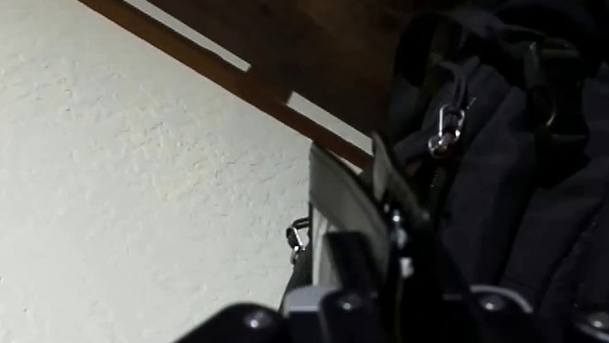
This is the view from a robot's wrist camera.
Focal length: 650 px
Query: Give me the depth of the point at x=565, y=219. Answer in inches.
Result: approximately 11.4 inches
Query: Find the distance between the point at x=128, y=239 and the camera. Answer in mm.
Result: approximately 352 millimeters
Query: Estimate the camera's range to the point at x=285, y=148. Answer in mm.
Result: approximately 526 millimeters
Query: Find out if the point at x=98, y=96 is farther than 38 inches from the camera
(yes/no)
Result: no
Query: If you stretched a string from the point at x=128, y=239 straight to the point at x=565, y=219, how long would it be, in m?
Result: approximately 0.220 meters
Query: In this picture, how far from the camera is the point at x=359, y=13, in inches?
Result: approximately 20.4 inches
